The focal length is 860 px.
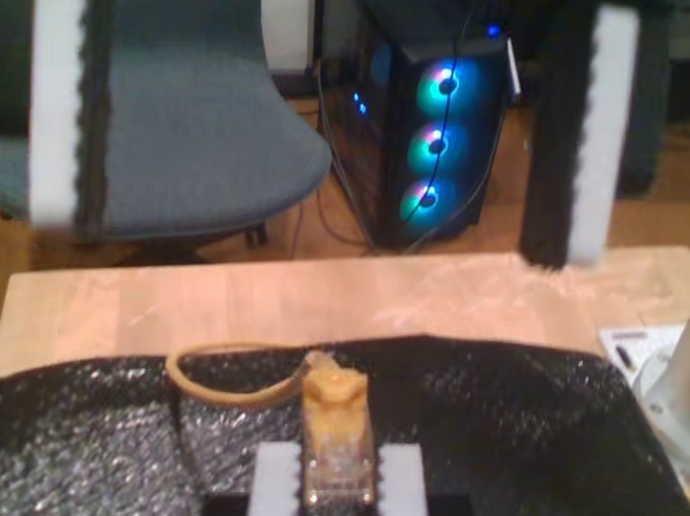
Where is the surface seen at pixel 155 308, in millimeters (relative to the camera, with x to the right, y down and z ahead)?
(-147, 39, 671)

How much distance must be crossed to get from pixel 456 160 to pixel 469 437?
1402 millimetres

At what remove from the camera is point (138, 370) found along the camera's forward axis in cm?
50.5

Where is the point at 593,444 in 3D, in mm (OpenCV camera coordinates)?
(143, 108, 495)

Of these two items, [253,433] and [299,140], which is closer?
[253,433]

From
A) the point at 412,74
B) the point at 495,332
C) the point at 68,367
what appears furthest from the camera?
the point at 412,74

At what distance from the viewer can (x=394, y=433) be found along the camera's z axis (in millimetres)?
489

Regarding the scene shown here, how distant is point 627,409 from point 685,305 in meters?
0.226

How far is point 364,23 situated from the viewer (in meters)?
1.806

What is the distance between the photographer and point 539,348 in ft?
1.815

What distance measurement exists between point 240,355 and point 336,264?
0.689ft

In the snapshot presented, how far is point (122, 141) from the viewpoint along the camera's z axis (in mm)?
1294

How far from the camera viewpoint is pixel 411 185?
1.859 m

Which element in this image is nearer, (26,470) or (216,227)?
(26,470)

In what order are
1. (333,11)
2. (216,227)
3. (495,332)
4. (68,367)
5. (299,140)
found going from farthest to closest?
(333,11)
(299,140)
(216,227)
(495,332)
(68,367)

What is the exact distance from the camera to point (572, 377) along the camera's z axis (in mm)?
536

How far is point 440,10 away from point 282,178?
0.722 metres

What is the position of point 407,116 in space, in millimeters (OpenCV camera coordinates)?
(125, -285, 1733)

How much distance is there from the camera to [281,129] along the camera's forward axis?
54.26 inches

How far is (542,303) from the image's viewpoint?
0.698 meters

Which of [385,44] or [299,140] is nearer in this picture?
[299,140]

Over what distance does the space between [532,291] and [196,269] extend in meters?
0.277

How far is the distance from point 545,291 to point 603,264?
69 mm
